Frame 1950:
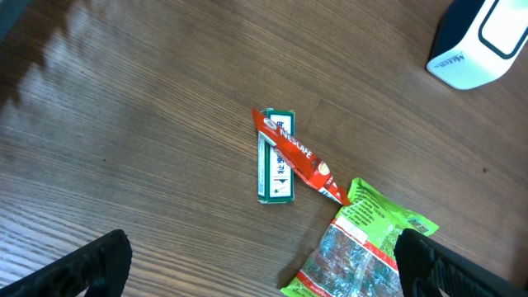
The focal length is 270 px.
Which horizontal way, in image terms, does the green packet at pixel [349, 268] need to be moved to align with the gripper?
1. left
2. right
1. left
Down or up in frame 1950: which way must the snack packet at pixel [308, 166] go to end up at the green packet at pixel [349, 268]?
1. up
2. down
2. down
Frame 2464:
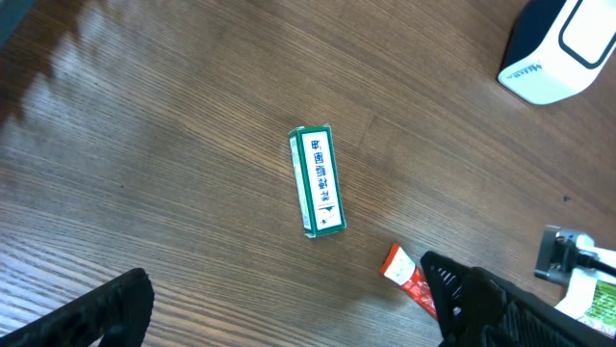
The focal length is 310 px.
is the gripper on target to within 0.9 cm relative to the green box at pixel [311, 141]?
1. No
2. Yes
1. No
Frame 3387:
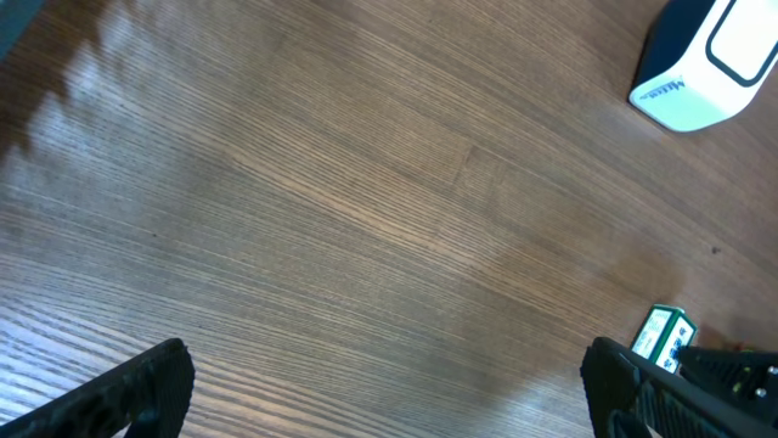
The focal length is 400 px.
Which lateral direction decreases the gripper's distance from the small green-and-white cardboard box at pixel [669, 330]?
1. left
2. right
2. right
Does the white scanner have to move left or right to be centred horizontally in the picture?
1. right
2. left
2. left
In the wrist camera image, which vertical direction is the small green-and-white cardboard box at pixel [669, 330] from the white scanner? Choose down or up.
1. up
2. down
2. down
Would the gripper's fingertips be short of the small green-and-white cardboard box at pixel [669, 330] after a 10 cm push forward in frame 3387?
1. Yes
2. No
1. Yes
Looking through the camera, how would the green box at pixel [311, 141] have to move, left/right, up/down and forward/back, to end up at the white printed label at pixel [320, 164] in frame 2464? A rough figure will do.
1 cm right, 2 cm down and 0 cm forward
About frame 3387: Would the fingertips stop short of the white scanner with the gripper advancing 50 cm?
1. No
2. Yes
1. No
